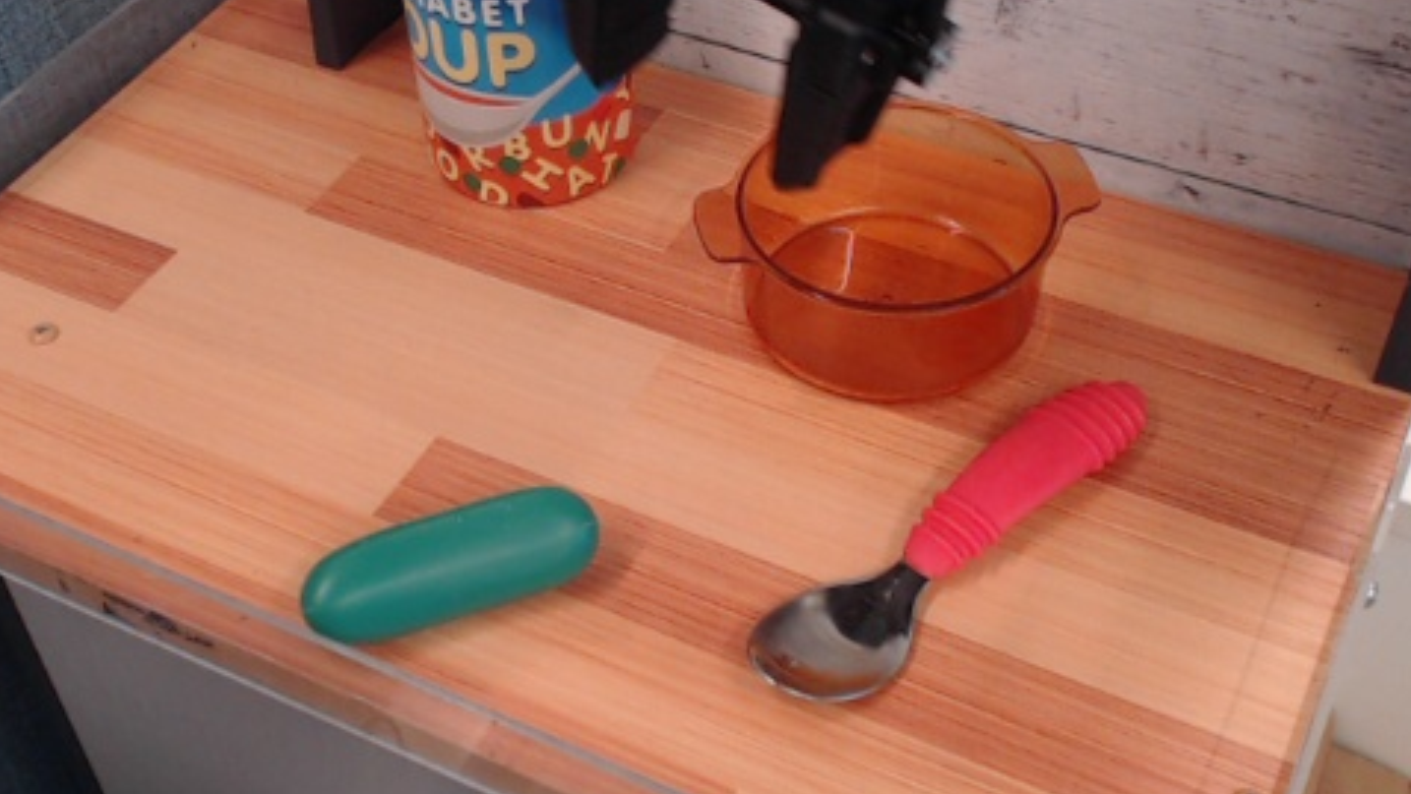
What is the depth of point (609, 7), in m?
0.39
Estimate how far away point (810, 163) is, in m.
0.38
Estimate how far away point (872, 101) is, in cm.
38.5
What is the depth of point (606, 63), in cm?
40.5
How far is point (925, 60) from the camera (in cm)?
35.0
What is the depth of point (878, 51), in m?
0.35
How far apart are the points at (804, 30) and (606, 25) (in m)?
0.06
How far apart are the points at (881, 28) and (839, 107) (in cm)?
1.9
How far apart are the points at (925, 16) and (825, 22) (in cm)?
1.9
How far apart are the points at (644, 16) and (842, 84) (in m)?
0.07
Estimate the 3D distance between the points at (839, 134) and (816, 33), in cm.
2.4
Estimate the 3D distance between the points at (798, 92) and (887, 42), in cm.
2.1
